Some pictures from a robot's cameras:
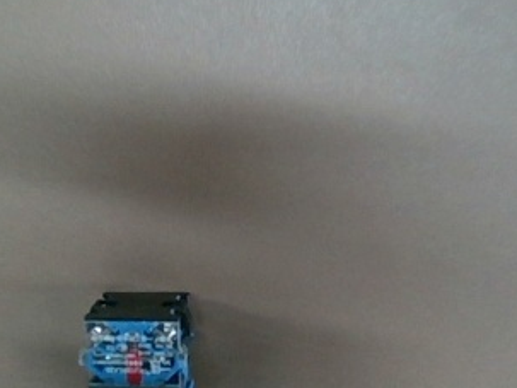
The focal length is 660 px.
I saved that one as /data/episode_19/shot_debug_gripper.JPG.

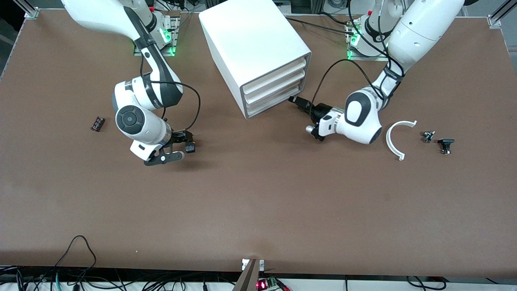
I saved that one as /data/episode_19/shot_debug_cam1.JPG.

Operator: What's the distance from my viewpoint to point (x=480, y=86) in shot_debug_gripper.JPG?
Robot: 22.5 cm.
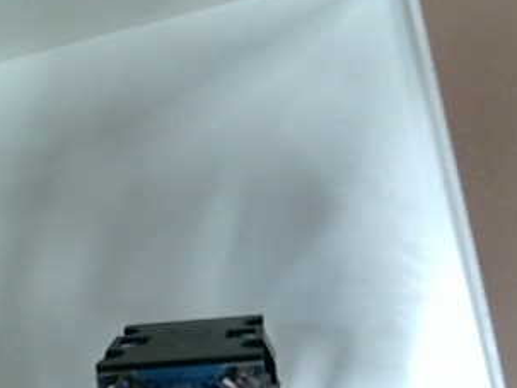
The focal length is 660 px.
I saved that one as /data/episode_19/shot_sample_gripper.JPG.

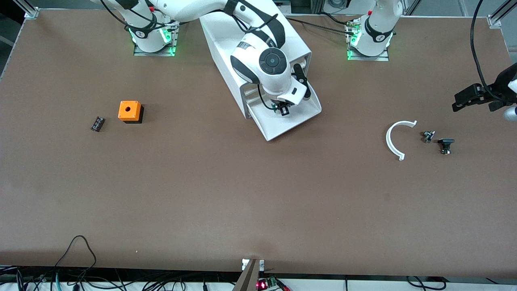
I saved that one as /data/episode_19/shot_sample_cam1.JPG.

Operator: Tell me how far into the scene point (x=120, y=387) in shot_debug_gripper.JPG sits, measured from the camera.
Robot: 21.8 cm.
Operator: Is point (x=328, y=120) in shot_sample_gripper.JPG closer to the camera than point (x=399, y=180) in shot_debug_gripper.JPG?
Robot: No.
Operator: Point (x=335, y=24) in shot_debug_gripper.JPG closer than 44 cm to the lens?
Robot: Yes.
